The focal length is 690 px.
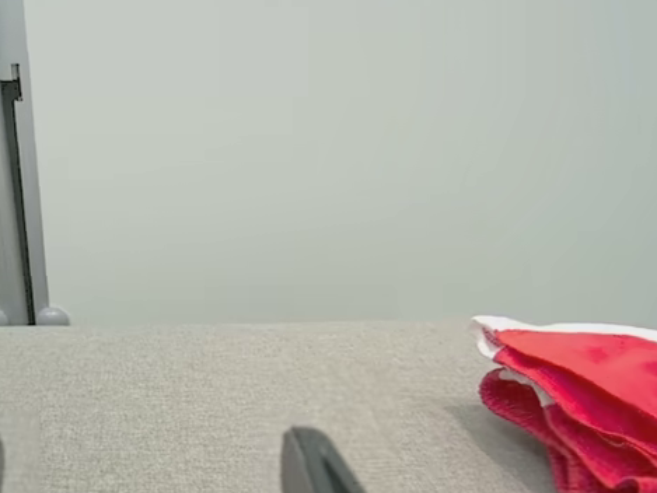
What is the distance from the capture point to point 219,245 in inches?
31.51

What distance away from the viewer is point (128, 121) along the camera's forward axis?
733 millimetres

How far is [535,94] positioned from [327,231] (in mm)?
244

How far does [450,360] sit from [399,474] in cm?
14.1

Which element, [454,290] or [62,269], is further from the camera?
[454,290]

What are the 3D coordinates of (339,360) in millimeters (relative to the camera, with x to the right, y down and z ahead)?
(8, 68, 429)

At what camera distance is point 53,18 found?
686 mm

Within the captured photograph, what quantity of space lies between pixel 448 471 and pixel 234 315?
0.535 meters

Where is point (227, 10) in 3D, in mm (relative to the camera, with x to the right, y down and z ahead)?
(-101, -227, 727)

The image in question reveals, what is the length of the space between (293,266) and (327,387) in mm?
444

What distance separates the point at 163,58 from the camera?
0.723 m

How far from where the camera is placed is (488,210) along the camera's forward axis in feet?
2.838

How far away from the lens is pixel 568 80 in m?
0.837

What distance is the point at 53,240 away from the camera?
0.751 metres

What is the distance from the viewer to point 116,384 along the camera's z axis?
0.364 meters

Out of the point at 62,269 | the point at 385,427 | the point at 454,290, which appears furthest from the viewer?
the point at 454,290

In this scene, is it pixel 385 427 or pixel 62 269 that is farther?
pixel 62 269

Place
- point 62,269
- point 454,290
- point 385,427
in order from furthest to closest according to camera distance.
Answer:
point 454,290, point 62,269, point 385,427

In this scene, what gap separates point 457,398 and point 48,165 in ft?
1.703

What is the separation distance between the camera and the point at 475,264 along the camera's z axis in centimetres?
88.4

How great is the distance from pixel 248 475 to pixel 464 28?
0.604m

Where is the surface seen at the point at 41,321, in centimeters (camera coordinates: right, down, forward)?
(-33.2, 8.1, 77.3)
